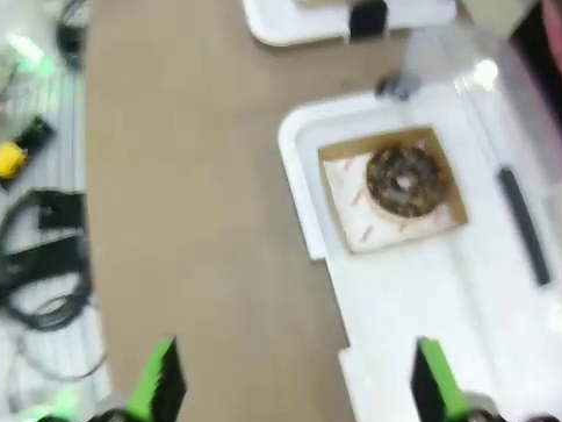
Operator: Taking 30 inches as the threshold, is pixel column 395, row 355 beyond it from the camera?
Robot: no
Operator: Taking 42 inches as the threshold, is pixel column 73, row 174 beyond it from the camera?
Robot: no
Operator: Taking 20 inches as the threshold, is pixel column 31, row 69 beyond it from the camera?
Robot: yes
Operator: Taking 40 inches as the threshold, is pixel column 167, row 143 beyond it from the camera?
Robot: no
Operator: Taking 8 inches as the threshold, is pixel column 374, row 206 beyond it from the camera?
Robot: yes
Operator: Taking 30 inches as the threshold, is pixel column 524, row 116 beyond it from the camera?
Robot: no
